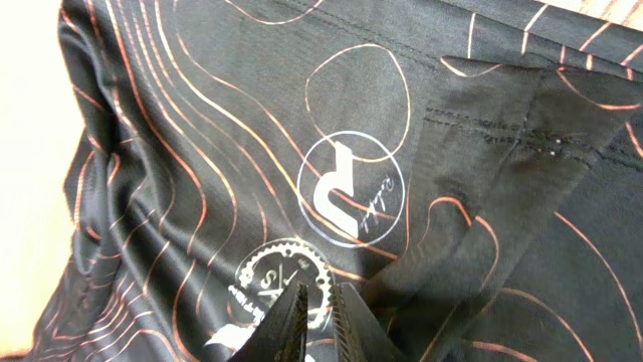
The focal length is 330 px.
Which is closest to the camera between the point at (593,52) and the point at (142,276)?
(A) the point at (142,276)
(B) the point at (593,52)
B
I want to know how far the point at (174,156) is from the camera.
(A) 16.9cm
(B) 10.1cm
A
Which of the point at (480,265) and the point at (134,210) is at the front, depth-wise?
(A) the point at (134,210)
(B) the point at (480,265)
B
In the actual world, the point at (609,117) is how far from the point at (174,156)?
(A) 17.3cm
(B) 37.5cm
A
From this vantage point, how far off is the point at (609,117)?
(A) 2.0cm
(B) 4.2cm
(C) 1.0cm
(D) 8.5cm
D
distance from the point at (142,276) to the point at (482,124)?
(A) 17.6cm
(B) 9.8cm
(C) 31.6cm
A
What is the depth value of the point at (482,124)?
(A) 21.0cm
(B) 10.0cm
B
